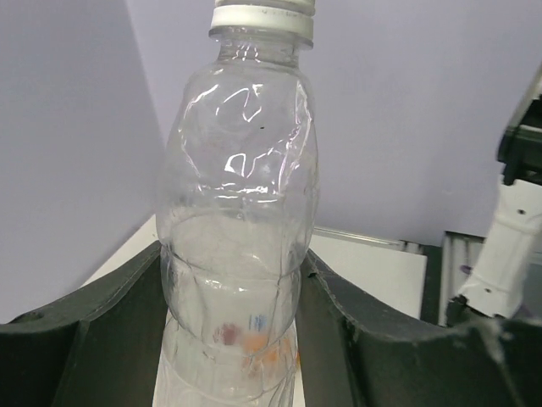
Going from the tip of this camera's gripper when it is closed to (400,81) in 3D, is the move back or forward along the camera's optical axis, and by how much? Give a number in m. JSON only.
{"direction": "forward", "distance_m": 0.556}

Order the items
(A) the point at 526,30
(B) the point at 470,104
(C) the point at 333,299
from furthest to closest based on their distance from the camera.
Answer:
(B) the point at 470,104
(A) the point at 526,30
(C) the point at 333,299

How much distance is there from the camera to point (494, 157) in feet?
2.36

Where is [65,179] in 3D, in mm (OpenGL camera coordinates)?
(-431, 51, -736)

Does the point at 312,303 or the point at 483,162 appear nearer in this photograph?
the point at 312,303

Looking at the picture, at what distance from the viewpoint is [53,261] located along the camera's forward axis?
2.419 ft

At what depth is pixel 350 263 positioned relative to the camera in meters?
0.81

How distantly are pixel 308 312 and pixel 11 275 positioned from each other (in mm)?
751

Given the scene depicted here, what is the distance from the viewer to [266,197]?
10.1 cm

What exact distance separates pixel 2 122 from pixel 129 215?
1.298ft

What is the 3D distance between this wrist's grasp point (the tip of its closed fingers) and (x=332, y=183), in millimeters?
757

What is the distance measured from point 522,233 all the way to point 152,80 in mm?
840

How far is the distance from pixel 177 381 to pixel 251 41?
108mm

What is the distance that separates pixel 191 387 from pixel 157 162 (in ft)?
3.15

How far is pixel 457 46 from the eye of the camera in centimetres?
63.9

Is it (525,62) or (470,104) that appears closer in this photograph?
(525,62)

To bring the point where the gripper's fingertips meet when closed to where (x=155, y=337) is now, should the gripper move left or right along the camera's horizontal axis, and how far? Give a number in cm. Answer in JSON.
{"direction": "left", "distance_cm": 2.2}

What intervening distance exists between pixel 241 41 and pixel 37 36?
0.72m

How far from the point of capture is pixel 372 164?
81.9cm

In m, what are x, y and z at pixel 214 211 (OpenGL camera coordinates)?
(-0.016, -0.002, -0.100)

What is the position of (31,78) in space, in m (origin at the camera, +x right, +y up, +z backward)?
(-0.436, 0.228, -0.634)

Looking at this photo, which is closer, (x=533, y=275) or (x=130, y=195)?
(x=533, y=275)

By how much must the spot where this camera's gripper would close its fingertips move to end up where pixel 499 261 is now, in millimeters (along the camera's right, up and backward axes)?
(298, -53, -323)

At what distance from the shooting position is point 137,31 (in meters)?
0.85

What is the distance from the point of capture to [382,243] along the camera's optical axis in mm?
877

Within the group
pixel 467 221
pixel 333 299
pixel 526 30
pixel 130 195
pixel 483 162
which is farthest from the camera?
pixel 130 195

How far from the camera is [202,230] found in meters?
0.10
